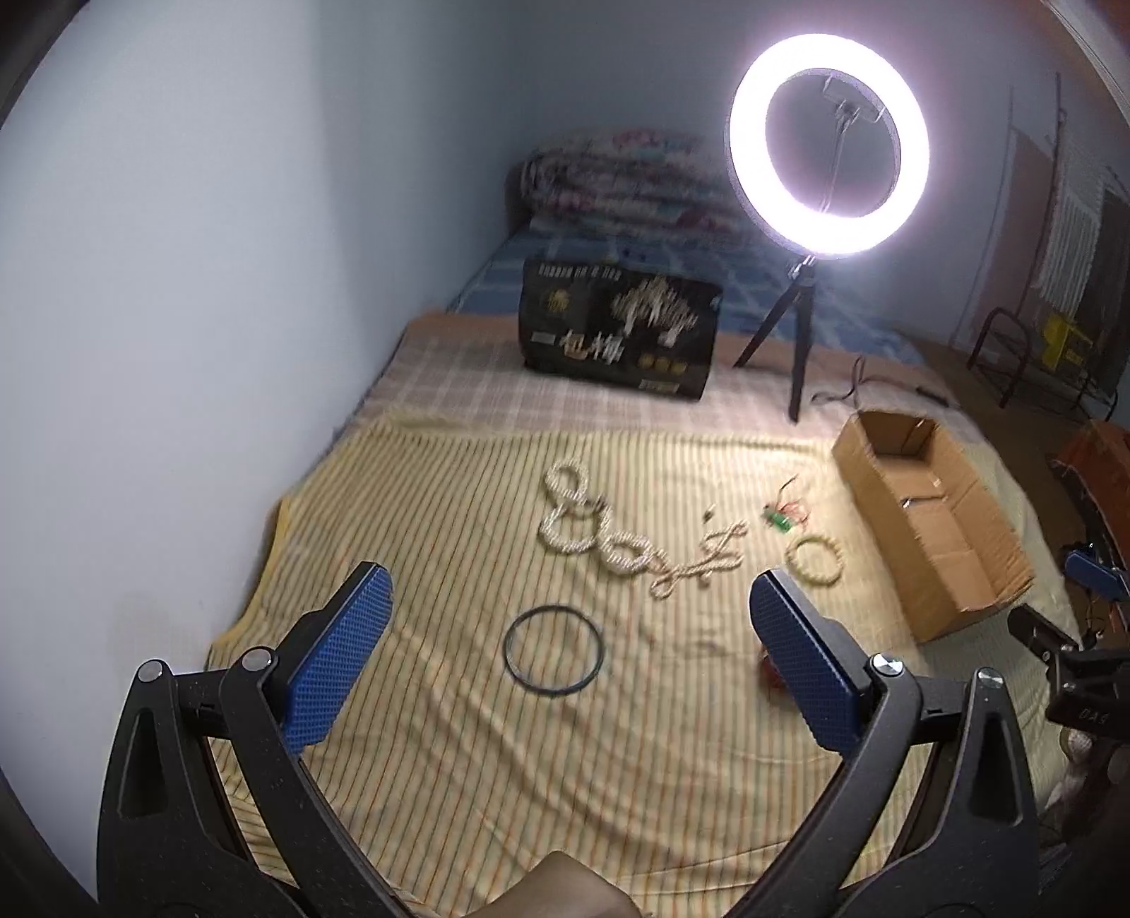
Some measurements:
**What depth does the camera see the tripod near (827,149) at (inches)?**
12.9 inches, roughly.

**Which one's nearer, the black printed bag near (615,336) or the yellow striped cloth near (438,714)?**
That would be the yellow striped cloth.

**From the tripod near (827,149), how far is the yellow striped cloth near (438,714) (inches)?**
About 24.9 inches apart.

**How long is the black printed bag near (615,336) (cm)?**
Somewhere around 23.9 centimetres.

